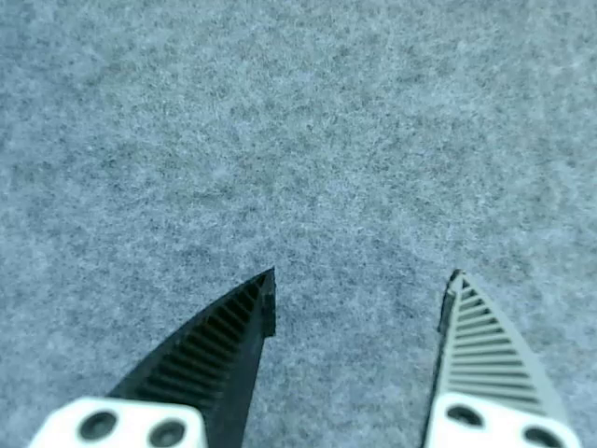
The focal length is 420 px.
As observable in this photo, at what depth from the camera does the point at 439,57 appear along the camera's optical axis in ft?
0.450

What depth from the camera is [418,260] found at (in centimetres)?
13.4

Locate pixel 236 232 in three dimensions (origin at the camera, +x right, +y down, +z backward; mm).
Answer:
(-20, 3, -135)

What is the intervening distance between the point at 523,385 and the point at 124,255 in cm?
11.5

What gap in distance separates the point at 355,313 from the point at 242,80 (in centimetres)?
8.4

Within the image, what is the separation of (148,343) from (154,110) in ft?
0.246

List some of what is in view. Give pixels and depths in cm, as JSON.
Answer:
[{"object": "grey felt-like table cover", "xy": [299, 112], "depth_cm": 13.7}]

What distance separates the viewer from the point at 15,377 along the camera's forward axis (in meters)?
0.134

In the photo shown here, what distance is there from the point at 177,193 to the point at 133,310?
0.130ft

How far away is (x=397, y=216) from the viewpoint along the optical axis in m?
0.135

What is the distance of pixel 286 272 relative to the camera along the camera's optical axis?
0.134m

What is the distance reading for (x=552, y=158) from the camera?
0.135 m

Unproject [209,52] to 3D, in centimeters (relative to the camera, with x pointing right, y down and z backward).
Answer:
(-3.0, -5.6, -13.9)

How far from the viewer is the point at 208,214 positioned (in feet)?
0.445

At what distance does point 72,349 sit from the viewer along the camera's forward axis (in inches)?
5.27
